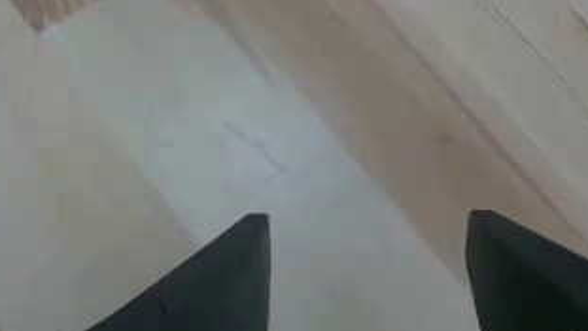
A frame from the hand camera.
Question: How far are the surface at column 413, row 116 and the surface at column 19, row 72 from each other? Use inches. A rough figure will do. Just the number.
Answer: 4

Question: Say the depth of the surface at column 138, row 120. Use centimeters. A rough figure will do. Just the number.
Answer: 15

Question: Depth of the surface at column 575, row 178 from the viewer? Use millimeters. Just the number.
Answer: 168

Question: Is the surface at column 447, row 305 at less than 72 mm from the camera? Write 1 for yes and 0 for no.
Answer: 0

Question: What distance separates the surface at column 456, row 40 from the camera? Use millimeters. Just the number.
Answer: 173

